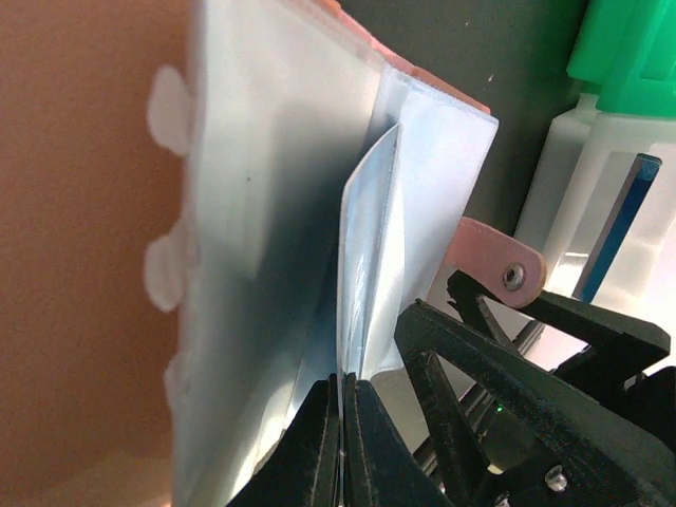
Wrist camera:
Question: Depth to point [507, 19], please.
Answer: 13.9 cm

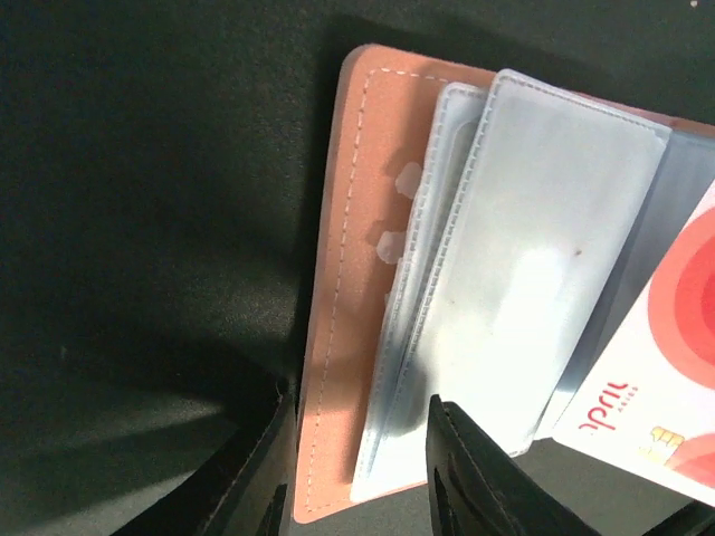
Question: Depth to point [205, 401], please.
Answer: 8.5 cm

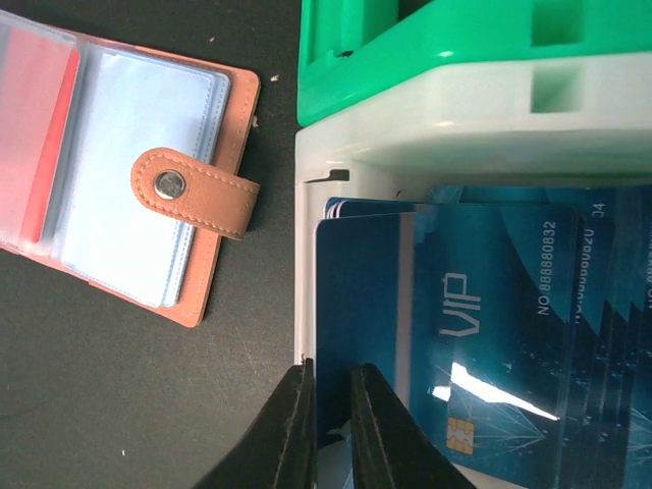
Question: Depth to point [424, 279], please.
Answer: 10.8 cm

